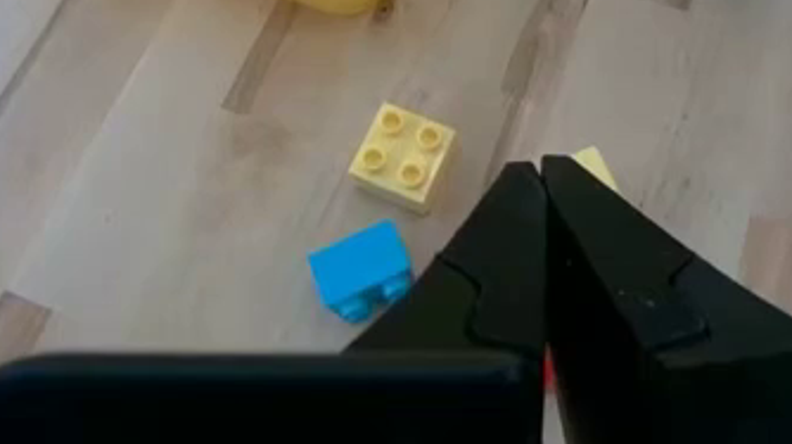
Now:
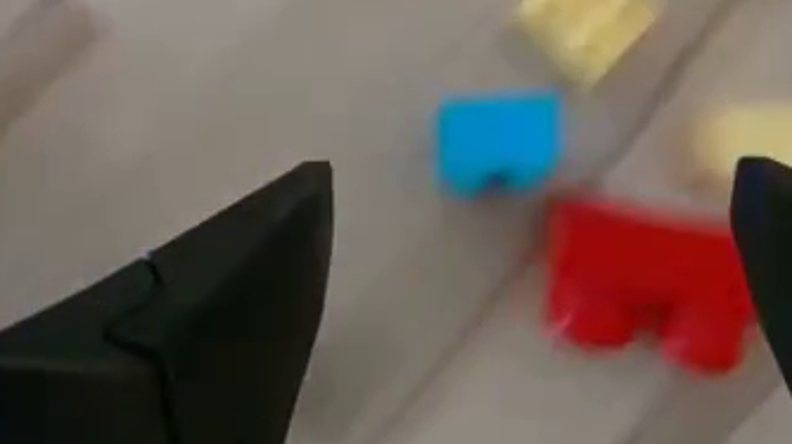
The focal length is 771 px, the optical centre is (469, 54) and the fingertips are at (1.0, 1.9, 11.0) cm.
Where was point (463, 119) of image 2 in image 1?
[322, 259]
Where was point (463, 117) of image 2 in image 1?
[322, 257]
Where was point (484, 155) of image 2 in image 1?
[353, 282]
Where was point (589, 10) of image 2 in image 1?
[400, 153]
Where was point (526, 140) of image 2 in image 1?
[382, 259]
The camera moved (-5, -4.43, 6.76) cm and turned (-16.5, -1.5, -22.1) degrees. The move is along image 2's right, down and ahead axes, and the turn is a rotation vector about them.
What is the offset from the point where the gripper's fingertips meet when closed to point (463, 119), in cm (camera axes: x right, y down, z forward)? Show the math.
Match in image 1: (322, 259)
Lens distortion: small
With the camera's turn undone = (322, 259) rotated by (16.5, 1.5, 22.1) degrees = (323, -27)
Parallax in y = -27 − 119 = -146 px
Pixels from centre = -27 − 54 = -81 px
Depth = (focal length × move down − pixels from centre × move ahead) / parallax = (771 × (-4.43) − (-81) × 6.76) / (-146) = (-3415.53 − (-547.56)) / (-146) = -2867.97 / (-146) = 19.6 cm
Right of the camera = (x − centre x) × depth / focal length = (463 − 469) × 19.6 / 771 = -0.2 cm
Down from the camera = (y − centre y) × depth / focal length = (119 − 54) × 19.6 / 771 = 1.7 cm
Offset = (right, down, depth) − fingertips = (-0.2, 1.7, 19.6) − (1.0, 1.9, 11.0) = (-1.2, -0.2, 8.6) cm
Is that point where the fingertips would close? no
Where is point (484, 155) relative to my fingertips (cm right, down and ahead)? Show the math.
Match in image 1: (353, 282)
Lens distortion: small
With the camera's turn undone = (353, 282) rotated by (16.5, 1.5, 22.1) degrees = (344, 5)
Parallax in y = 5 − 155 = -150 px
Pixels from centre = 5 − 54 = -49 px
Depth = (focal length × move down − pixels from centre × move ahead) / parallax = (771 × (-4.43) − (-49) × 6.76) / (-150) = (-3415.53 − (-331.24)) / (-150) = -3084.29 / (-150) = 20.6 cm
Right of the camera = (x − centre x) × depth / focal length = (484 − 469) × 20.6 / 771 = 0.4 cm
Down from the camera = (y − centre y) × depth / focal length = (155 − 54) × 20.6 / 771 = 2.7 cm
Offset = (right, down, depth) − fingertips = (0.4, 2.7, 20.6) − (1.0, 1.9, 11.0) = (-0.6, 0.8, 9.6) cm
Is that point where the fingertips would close? no
